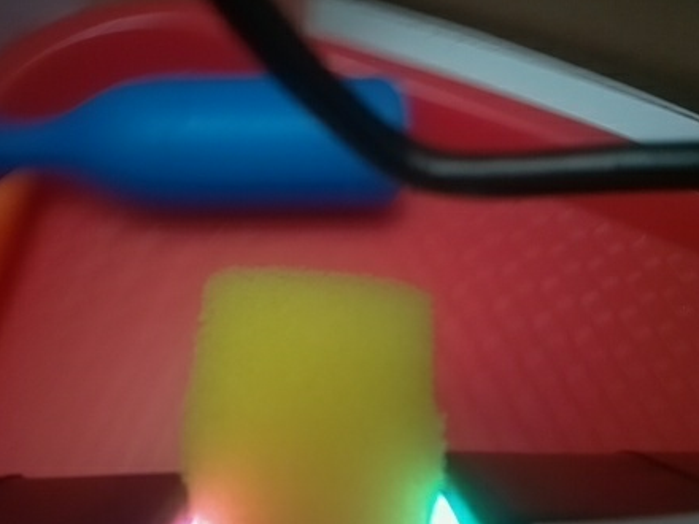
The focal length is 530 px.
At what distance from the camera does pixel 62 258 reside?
0.151 m

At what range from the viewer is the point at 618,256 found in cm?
17.0

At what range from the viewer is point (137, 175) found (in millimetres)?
148

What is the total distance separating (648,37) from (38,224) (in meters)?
0.220

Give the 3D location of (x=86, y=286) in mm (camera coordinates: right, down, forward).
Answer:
(-78, 7, 148)

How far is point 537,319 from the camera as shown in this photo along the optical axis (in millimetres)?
159

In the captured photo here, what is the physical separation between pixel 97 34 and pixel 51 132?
4.0 cm

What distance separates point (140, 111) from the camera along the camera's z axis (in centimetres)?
14.5

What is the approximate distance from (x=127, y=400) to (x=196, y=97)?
0.087m

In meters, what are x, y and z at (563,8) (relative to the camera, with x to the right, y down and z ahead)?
(0.077, -0.091, 0.197)

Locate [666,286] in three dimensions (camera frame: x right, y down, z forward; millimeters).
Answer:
(99, 7, 168)

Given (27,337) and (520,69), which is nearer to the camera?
(27,337)

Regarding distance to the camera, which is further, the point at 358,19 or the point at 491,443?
the point at 358,19

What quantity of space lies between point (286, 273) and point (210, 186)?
34mm

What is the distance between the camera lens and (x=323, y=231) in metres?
0.164

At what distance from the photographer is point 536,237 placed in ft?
0.558

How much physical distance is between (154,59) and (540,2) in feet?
0.455

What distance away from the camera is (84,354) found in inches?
5.52

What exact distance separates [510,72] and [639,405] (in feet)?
0.404

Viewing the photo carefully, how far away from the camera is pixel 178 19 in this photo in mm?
167
